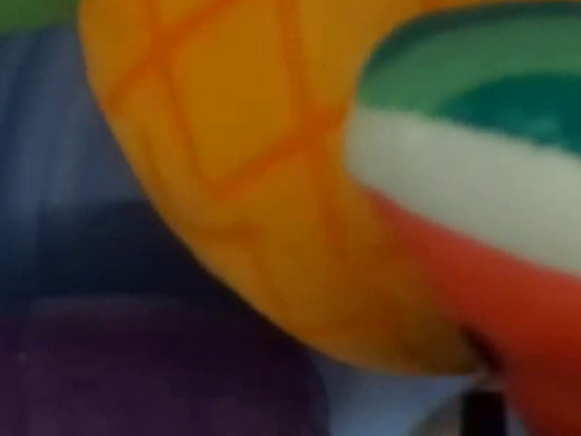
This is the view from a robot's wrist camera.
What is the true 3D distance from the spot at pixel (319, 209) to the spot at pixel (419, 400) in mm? 105 mm.
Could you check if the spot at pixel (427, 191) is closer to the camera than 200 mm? Yes.
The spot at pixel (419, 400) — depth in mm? 224 mm.
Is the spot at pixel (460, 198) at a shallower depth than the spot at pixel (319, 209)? Yes.
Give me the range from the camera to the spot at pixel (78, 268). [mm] 225 mm.
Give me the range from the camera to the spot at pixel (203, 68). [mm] 132 mm.
